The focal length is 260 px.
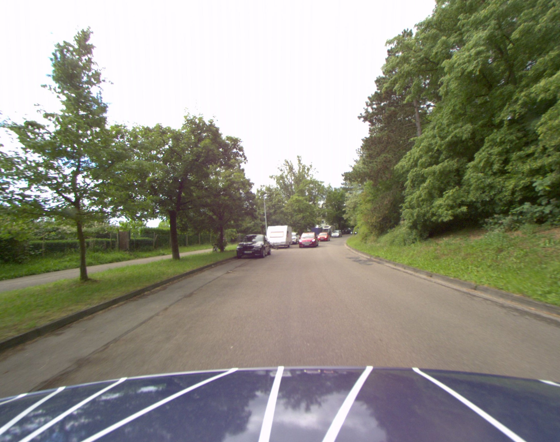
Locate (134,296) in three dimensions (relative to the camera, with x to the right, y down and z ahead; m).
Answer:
(-4.00, 2.07, 7.08)

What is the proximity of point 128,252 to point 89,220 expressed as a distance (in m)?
14.7

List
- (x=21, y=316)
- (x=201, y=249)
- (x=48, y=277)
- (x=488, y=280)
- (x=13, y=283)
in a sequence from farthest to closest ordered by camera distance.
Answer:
(x=201, y=249), (x=48, y=277), (x=13, y=283), (x=488, y=280), (x=21, y=316)

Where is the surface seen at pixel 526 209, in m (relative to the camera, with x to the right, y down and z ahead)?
(8.76, -0.40, 9.33)

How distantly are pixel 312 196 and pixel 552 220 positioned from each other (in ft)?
195

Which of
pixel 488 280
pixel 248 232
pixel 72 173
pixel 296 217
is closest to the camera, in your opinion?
pixel 488 280

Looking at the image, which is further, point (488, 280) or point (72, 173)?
point (72, 173)

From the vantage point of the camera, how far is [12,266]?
1328cm

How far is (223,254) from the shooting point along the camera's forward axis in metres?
20.0

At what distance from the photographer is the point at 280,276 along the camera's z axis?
461 inches

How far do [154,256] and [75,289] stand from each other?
1587 cm

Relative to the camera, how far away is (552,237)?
818 cm

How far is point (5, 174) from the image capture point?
730cm

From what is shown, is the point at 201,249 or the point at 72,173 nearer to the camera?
the point at 72,173

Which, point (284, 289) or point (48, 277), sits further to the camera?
point (48, 277)

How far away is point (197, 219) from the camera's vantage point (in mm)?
19664

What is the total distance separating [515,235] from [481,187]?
6.77 feet

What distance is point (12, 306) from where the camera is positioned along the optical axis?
6439 millimetres

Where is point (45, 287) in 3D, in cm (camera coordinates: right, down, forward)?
(-907, 257, 1004)

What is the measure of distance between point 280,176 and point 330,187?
1378cm

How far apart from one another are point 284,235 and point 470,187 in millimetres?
18555

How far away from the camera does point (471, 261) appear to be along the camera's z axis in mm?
8853

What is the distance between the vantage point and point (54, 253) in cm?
1591
